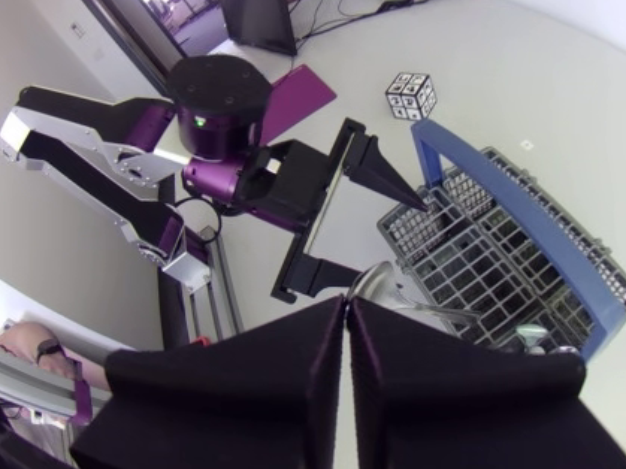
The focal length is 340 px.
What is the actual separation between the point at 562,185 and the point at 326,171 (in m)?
0.352

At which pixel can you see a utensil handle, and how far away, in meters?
(450, 312), 0.240 meters

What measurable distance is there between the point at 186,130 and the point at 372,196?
0.340m

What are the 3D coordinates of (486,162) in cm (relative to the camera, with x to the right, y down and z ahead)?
(10.9, -4.5, 19.1)

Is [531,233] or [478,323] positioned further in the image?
[478,323]

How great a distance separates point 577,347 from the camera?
182 mm

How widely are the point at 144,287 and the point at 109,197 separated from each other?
154.2 centimetres

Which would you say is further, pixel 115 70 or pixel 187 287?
pixel 115 70

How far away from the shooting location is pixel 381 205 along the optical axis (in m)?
0.488

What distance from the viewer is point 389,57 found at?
2.247ft

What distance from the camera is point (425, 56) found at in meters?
0.631

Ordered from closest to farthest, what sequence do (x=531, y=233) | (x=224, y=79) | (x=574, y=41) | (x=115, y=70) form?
(x=531, y=233), (x=224, y=79), (x=574, y=41), (x=115, y=70)

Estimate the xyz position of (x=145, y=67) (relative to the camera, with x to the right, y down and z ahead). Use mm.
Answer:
(-1445, -1352, 2356)

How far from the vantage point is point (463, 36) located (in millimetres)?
612

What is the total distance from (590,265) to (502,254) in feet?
0.386

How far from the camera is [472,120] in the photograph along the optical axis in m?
0.486

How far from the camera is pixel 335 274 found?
26.3 cm

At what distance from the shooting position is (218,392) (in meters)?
0.044
